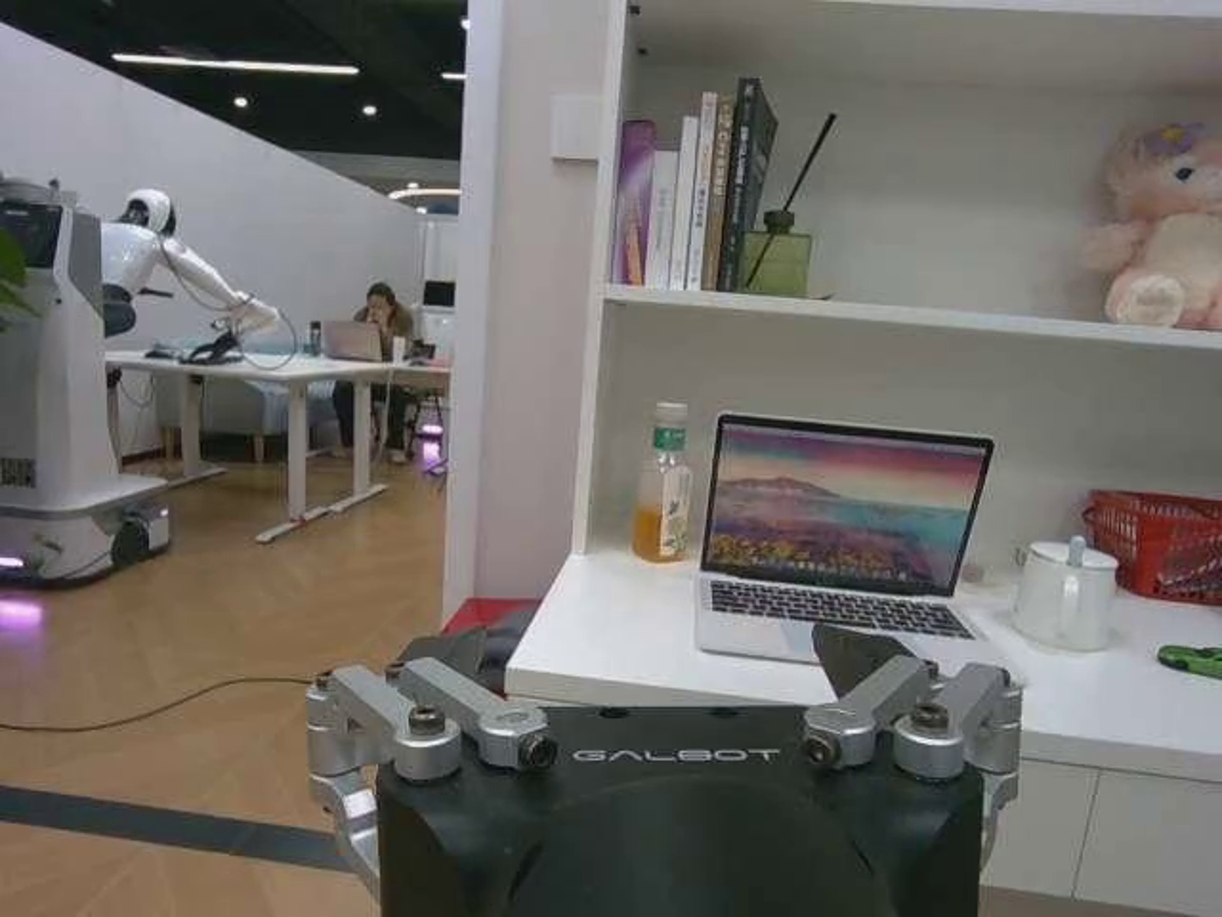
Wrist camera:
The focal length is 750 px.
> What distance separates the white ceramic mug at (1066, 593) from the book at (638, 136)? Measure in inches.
Roughly 28.2 in
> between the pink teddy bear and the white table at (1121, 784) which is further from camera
The pink teddy bear
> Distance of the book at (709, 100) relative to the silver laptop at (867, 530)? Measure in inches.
Roughly 21.6 in
